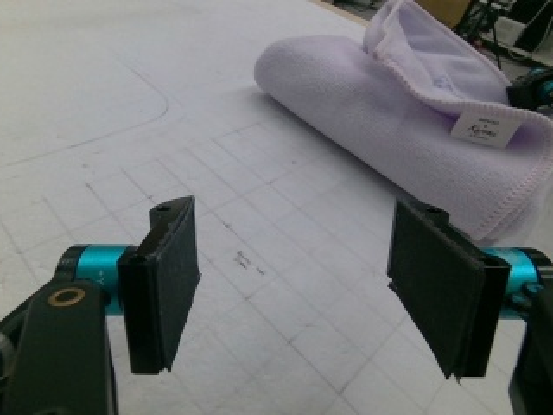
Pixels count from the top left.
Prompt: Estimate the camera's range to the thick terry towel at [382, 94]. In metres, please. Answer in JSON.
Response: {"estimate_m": 0.220}

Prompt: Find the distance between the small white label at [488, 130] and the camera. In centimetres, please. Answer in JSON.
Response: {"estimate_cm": 19.2}

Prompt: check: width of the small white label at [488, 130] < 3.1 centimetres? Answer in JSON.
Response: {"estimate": true}

